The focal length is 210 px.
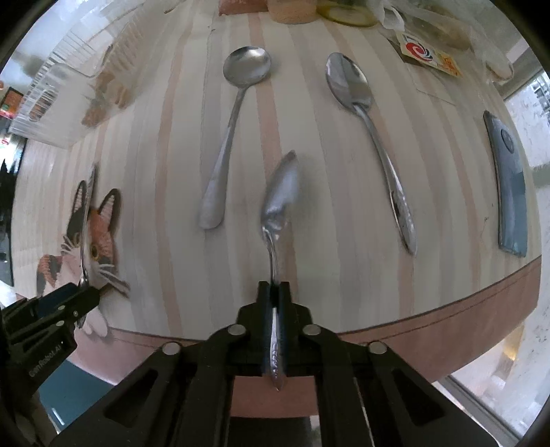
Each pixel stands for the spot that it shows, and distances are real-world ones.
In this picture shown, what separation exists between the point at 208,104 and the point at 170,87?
0.060m

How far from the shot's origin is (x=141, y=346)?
140mm

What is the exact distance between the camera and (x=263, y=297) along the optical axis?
0.321 ft

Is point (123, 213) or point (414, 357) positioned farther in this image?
point (123, 213)

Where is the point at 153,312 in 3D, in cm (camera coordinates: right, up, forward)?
(-9.7, -6.3, 14.1)

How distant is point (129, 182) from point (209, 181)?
8.0 cm

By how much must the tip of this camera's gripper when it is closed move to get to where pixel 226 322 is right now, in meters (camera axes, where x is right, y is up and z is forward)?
(-0.035, -0.025, 0.007)

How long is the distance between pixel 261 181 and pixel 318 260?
0.065m

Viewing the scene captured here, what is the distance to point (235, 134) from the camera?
14.4 centimetres

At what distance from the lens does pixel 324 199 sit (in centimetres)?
13.6

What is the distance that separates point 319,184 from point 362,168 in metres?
0.034

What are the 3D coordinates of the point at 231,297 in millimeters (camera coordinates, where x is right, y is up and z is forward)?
(-29, -43, 137)

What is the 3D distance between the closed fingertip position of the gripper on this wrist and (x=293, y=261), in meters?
0.023

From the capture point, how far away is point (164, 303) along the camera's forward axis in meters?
0.141

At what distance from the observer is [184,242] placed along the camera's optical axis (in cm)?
14.2

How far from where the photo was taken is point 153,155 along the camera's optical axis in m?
0.149

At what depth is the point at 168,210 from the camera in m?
0.144

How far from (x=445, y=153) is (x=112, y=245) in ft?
1.001

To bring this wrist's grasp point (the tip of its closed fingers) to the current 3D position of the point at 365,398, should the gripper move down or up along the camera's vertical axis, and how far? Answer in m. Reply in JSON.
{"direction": "down", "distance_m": 0.019}

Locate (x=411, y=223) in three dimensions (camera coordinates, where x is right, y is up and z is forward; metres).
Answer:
(0.099, 0.008, 0.130)

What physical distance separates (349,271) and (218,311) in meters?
0.093

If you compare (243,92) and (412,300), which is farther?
(243,92)

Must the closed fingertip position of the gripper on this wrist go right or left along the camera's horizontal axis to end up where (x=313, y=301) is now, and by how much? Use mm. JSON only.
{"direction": "right", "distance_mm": 24}

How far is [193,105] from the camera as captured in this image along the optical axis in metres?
0.150
